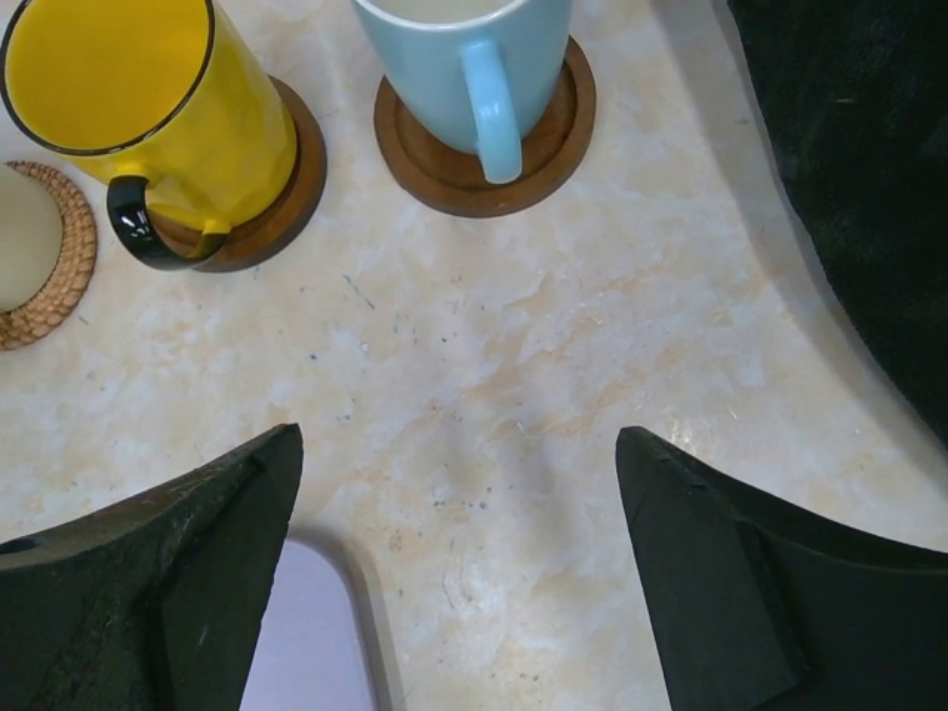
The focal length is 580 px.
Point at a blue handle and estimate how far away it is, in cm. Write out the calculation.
Pixel: (492, 102)
Edges: (480, 42), (506, 182)
Size in the image = sqrt((506 - 480)^2 + (182 - 42)^2) = 142 px
True size ≈ 4.4 cm
Distance = focal length * true size / size in the image = 580 * 4.4 / 142 = 18.0 cm
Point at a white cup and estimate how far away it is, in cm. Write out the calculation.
Pixel: (31, 221)
Edges: (31, 179), (31, 298)
Size in the image = 298 - 179 = 119 px
True size ≈ 6.2 cm
Distance = focal length * true size / size in the image = 580 * 6.2 / 119 = 30.2 cm
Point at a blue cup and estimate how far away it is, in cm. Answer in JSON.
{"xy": [471, 65], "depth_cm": 18.3}
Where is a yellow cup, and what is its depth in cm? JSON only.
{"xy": [145, 92], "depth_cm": 27.2}
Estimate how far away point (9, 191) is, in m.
0.28
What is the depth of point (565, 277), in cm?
27.4
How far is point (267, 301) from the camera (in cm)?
29.2
